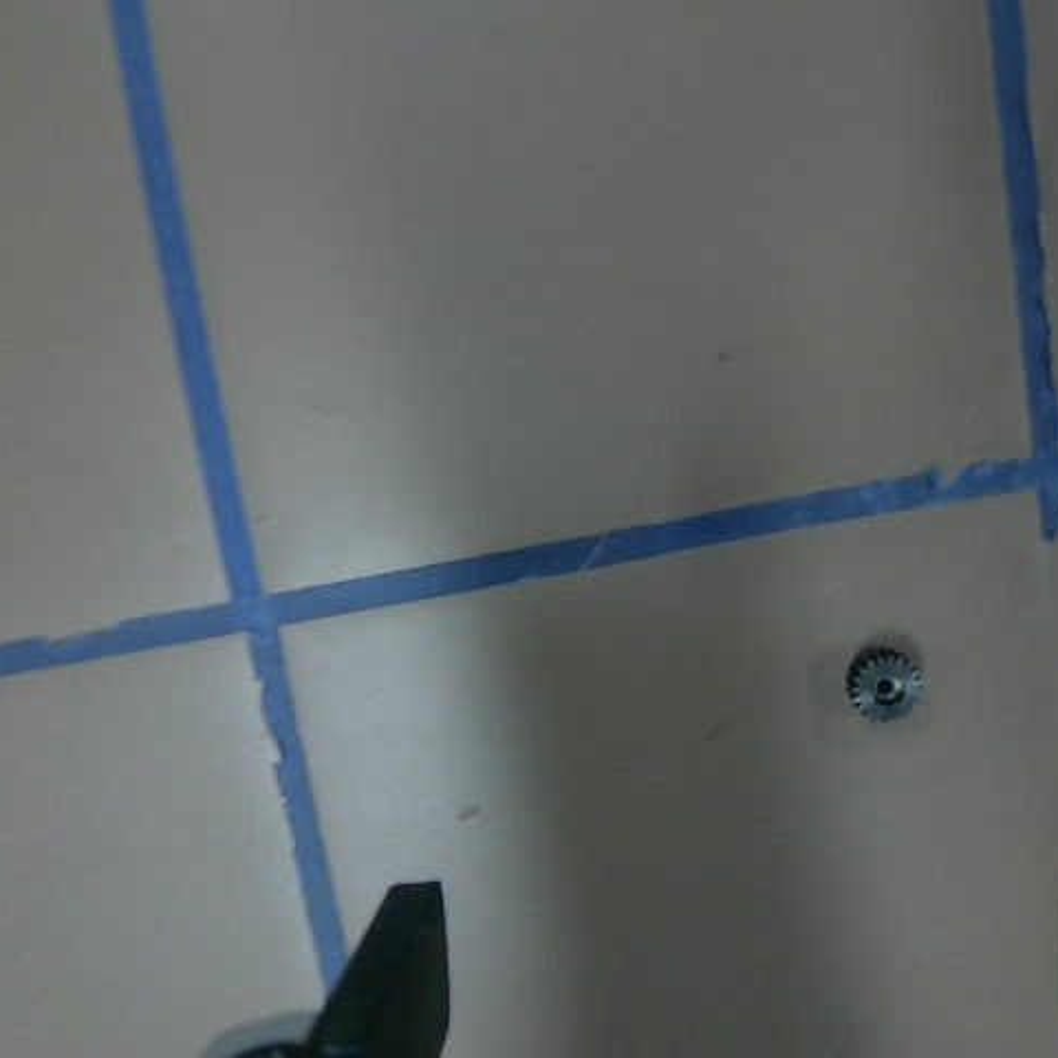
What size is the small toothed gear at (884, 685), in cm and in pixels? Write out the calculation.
True size ≈ 2.5 cm
Edge pixels: (855, 656), (909, 711)
Apparent size = √((909 − 855)² + (711 − 656)²) = 77 px
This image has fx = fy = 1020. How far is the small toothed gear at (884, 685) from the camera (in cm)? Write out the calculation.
Depth = focal length × true size / apparent size = 1020 × 2.5 / 77 = 33.1 cm
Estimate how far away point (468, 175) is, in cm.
29.4
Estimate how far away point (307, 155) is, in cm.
29.2
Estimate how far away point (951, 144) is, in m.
0.30
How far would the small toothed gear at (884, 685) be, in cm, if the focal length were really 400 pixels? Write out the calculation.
Depth = focal length × true size / apparent size = 400 × 2.5 / 77 = 13.0 cm
